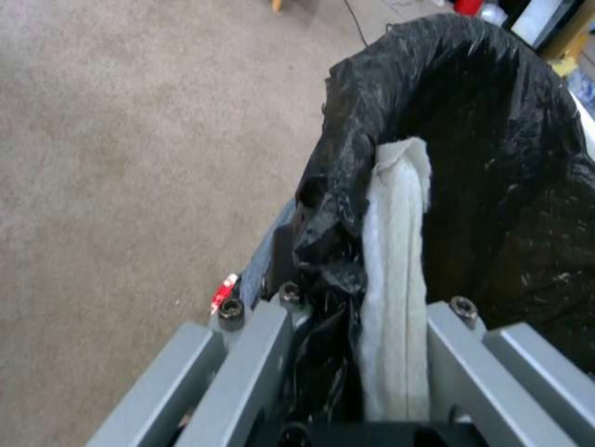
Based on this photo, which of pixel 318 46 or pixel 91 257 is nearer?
pixel 91 257

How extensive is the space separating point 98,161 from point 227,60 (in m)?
0.467

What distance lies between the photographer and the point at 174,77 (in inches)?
31.24

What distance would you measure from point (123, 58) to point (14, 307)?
0.507 meters

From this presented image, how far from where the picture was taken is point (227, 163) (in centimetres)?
72.8

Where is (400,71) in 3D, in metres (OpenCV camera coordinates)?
(0.045, -0.048, 0.132)

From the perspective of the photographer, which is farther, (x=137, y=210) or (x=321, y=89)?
(x=321, y=89)

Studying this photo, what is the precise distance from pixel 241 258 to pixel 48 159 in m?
0.377

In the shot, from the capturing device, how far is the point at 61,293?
18.28 inches

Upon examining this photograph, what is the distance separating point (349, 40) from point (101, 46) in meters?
0.988

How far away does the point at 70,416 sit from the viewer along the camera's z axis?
40.4cm

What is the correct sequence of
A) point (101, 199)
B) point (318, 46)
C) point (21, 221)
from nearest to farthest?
point (21, 221) < point (101, 199) < point (318, 46)

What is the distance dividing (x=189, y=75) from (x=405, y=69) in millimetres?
802

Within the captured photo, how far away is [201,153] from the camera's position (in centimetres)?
71.0

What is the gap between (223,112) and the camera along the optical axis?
0.807m

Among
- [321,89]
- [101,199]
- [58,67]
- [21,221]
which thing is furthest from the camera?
[321,89]

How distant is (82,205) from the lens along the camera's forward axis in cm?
54.0

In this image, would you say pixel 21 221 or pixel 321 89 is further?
pixel 321 89

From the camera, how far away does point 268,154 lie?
80.1 centimetres

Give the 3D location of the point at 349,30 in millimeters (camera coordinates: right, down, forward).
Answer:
(246, -667, 1422)

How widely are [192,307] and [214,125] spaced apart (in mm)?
379

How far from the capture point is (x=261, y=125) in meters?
0.848

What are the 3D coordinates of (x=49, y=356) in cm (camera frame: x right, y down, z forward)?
(-34.9, 14.4, 42.4)
